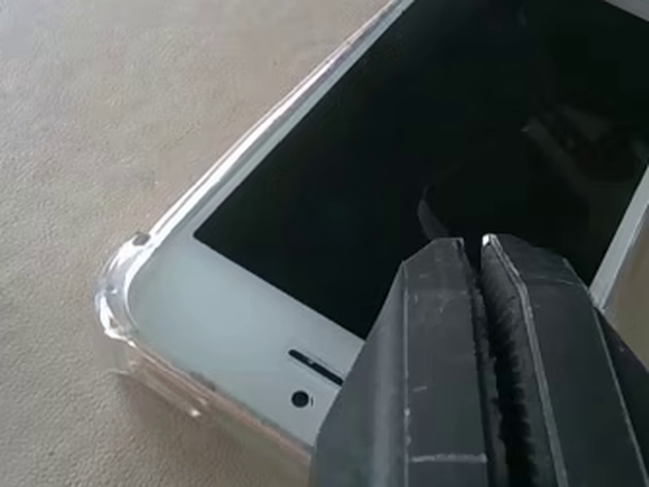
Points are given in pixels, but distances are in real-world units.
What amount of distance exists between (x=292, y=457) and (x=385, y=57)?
71 millimetres

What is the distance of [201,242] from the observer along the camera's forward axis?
0.365 feet

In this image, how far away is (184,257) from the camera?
11.0 cm

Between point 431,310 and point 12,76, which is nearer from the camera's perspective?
point 431,310

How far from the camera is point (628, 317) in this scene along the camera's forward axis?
0.127 meters

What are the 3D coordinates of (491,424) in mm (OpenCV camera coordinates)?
(14, 15, 61)

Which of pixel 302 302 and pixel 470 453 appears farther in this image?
pixel 302 302

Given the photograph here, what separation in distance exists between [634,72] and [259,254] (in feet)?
0.269

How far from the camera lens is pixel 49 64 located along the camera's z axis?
0.145m

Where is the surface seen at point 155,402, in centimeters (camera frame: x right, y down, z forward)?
(-2.4, 2.3, 11.2)

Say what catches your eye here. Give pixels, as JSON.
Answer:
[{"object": "clear plastic phone case", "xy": [122, 319]}]

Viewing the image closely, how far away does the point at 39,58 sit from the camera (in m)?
0.146

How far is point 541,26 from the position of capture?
0.144 metres

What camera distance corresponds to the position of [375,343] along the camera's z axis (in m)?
0.074

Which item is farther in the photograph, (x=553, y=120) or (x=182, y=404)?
(x=553, y=120)

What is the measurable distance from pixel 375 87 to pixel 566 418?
8.3cm

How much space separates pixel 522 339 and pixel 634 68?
0.095 meters

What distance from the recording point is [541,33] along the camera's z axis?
0.143m
